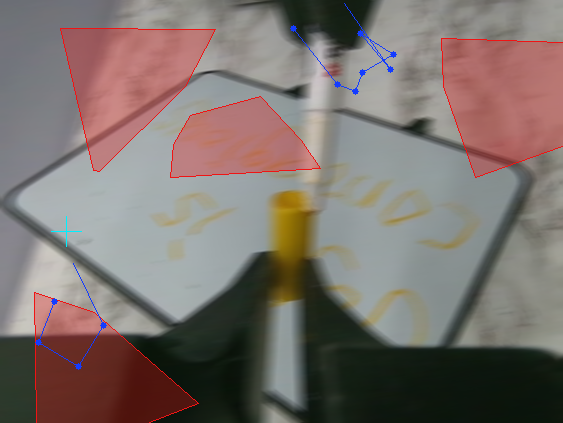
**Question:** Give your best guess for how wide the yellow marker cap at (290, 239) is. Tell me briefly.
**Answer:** 12 millimeters

